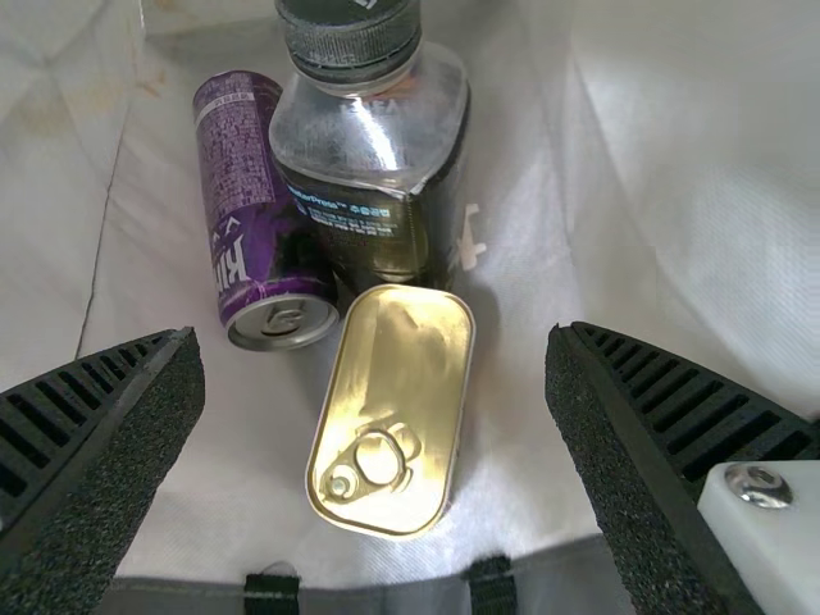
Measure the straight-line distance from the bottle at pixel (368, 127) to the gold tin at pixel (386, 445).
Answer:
~115 mm.
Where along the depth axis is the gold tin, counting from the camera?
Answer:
~193 mm.
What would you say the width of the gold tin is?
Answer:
~54 mm.
